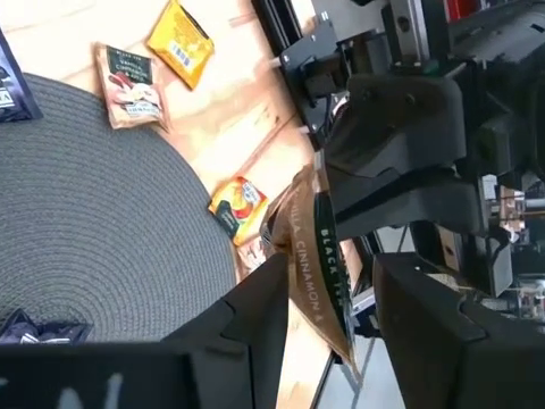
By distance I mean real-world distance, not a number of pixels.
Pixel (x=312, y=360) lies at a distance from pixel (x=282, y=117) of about 0.359m.
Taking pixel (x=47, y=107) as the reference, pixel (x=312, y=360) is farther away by 0.257m.
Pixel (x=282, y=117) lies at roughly 0.533m from the camera.
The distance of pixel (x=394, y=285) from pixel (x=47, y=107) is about 0.288m.
